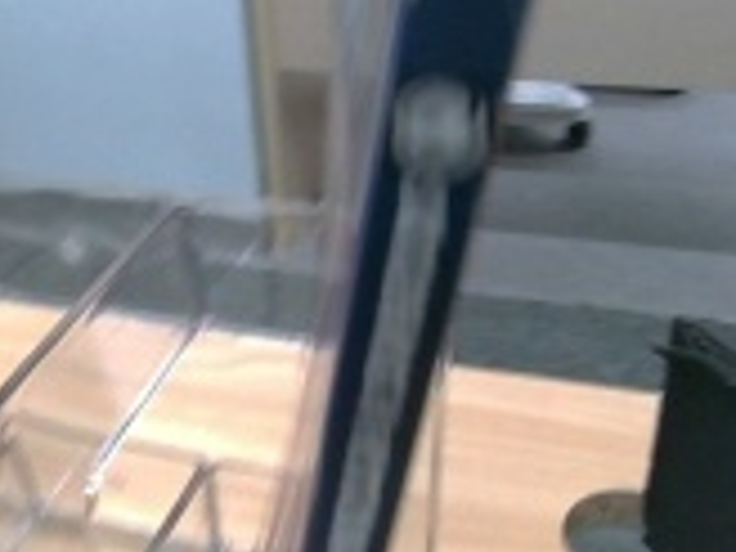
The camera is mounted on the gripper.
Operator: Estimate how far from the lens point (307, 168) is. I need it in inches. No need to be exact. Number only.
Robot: 63
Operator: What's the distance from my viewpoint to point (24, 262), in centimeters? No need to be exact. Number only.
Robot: 31
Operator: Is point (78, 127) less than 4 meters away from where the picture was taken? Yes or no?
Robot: yes
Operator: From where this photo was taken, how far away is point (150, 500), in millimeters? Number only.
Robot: 366
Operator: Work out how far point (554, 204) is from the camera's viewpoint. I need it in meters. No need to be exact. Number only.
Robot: 1.75
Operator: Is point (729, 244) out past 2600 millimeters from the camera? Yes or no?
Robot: no
